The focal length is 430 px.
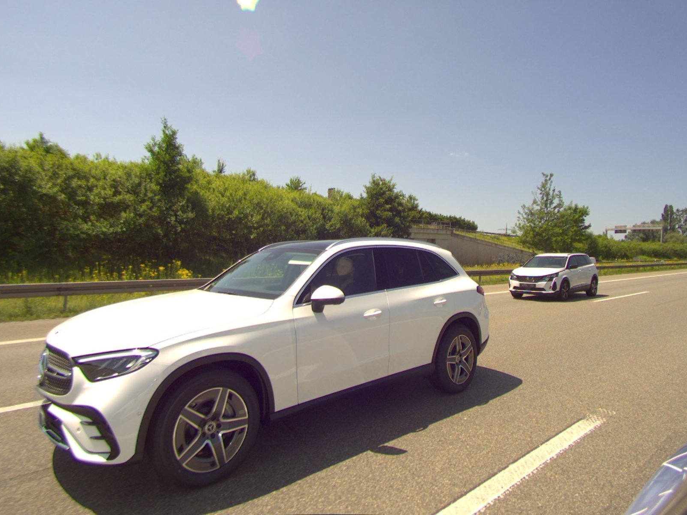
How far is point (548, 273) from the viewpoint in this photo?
48.1ft

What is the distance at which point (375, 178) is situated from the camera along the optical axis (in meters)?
32.3

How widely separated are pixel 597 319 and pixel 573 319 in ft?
1.72

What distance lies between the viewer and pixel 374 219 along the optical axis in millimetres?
31968

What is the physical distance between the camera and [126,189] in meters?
20.1

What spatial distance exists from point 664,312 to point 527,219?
1472 inches

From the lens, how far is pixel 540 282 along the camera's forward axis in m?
14.6

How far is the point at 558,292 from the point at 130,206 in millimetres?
18278

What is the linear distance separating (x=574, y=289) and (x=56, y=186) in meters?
21.0

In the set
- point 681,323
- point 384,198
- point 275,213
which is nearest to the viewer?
point 681,323

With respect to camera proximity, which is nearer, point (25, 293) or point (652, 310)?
point (25, 293)

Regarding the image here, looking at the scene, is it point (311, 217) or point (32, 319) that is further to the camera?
point (311, 217)

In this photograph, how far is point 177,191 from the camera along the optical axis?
835 inches

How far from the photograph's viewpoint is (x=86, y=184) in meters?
19.4

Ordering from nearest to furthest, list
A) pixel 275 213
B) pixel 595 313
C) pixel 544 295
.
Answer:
pixel 595 313 < pixel 544 295 < pixel 275 213

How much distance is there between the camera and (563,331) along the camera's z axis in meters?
8.44

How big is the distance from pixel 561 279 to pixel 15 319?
15571 millimetres

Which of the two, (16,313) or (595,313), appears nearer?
(16,313)

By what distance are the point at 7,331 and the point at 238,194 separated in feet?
55.4

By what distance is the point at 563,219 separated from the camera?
48137mm

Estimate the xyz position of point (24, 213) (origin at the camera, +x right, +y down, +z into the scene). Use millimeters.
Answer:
(-14987, -1999, 19640)

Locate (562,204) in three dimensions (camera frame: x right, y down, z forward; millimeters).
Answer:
(23796, -5607, 46824)

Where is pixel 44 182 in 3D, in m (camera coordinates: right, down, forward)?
(-12.75, -3.08, 17.88)
